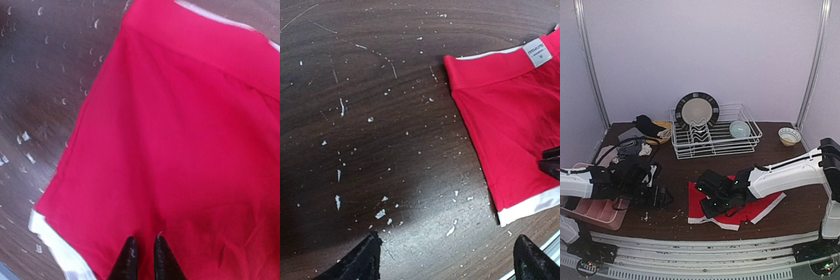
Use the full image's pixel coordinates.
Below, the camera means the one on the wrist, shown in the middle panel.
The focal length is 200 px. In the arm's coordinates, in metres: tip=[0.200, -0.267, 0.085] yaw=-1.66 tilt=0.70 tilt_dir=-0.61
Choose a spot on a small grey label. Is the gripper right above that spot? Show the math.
Small grey label: at (537, 52)
Going straight down, the gripper lands at: (414, 217)
Error right in the image ~ 0.162 m
Error up in the image ~ 0.203 m
Image right, in the arm's axes = (cos(yaw), sin(yaw)) = (cos(-1.66), sin(-1.66)) = (-0.089, -0.996)
Image up, in the arm's axes = (-sin(yaw), cos(yaw)) = (0.996, -0.089)
Move = error right * image right + error up * image up = 0.162 * (-0.089, -0.996) + 0.203 * (0.996, -0.089) = (0.188, -0.179) m
Goal = tip + move = (0.200, -0.267) + (0.188, -0.179) = (0.388, -0.446) m
Length of the move = sqrt(0.188**2 + (-0.179)**2) = 0.260 m
Lined up (within 0.02 m)? 0.260 >= 0.02, so no
